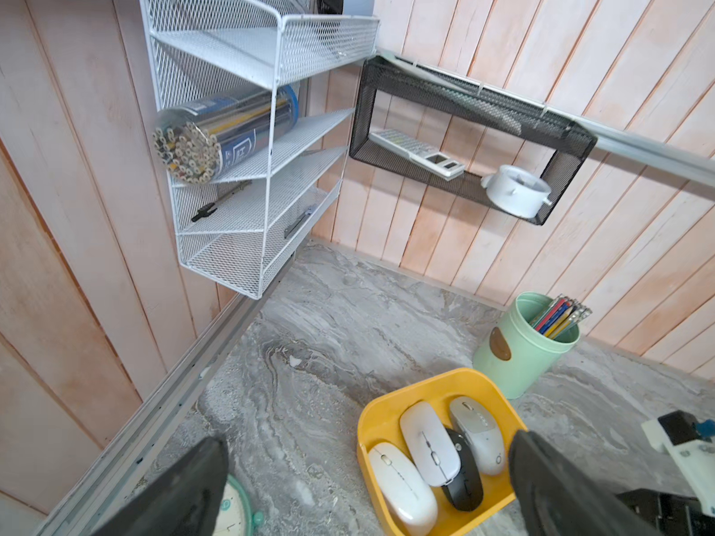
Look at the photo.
[INFO] measured fingertip distance to the storage box @ (x=461, y=382): 43.0 centimeters
[INFO] measured fingertip distance to the white mouse @ (x=428, y=443): 35.6 centimeters
[INFO] measured fingertip distance to the black mouse @ (x=464, y=490): 38.4 centimeters
